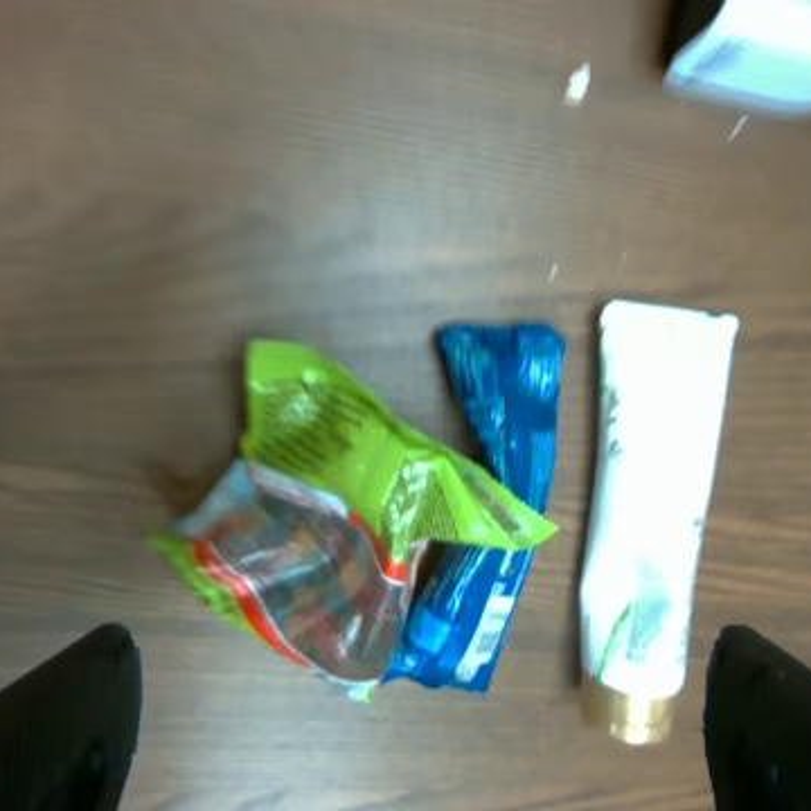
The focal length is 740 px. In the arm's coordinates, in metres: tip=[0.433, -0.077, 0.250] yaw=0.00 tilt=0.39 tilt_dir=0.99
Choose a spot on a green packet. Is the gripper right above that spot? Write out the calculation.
Green packet: pixel (327, 435)
Spot straight below the gripper: (296, 421)
Gap right in the picture ≈ 0.012 m
Gap up in the picture ≈ -0.005 m
Picture right, in the arm's axes = (cos(yaw), sin(yaw)) = (cos(0.00), sin(0.00)) = (1.000, 0.000)
Picture up, in the arm's axes = (-sin(yaw), cos(yaw)) = (0.000, 1.000)
Move = gap right × picture right + gap up × picture up = 0.012 × (1.000, 0.000) + (-0.005) × (0.000, 1.000) = (0.012, -0.005) m
New position = tip + move = (0.433, -0.077) + (0.012, -0.005) = (0.445, -0.082) m
Distance to move = √(0.012² + (-0.005)²) = 0.013 m
Lined up (within 0.02 m)? 0.013 < 0.02, so yes
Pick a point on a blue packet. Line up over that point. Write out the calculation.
Blue packet: pixel (503, 359)
Spot straight below the gripper: (296, 421)
Gap right in the picture ≈ 0.097 m
Gap up in the picture ≈ 0.025 m
Picture right, in the arm's axes = (cos(yaw), sin(yaw)) = (cos(0.00), sin(0.00)) = (1.000, 0.000)
Picture up, in the arm's axes = (-sin(yaw), cos(yaw)) = (0.000, 1.000)
Move = gap right × picture right + gap up × picture up = 0.097 × (1.000, 0.000) + 0.025 × (0.000, 1.000) = (0.097, 0.025) m
New position = tip + move = (0.433, -0.077) + (0.097, 0.025) = (0.530, -0.052) m
Distance to move = √(0.097² + 0.025²) = 0.100 m
Already lined up (within 0.02 m)? 0.100 ≥ 0.02, so no
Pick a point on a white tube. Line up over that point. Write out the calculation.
White tube: pixel (667, 345)
Spot straight below the gripper: (296, 421)
Gap right in the picture ≈ 0.186 m
Gap up in the picture ≈ 0.031 m
Picture right, in the arm's axes = (cos(yaw), sin(yaw)) = (cos(0.00), sin(0.00)) = (1.000, 0.000)
Picture up, in the arm's axes = (-sin(yaw), cos(yaw)) = (0.000, 1.000)
Move = gap right × picture right + gap up × picture up = 0.186 × (1.000, 0.000) + 0.031 × (0.000, 1.000) = (0.186, 0.031) m
New position = tip + move = (0.433, -0.077) + (0.186, 0.031) = (0.619, -0.046) m
Distance to move = √(0.186² + 0.031²) = 0.189 m
Already lined up (within 0.02 m)? 0.189 ≥ 0.02, so no
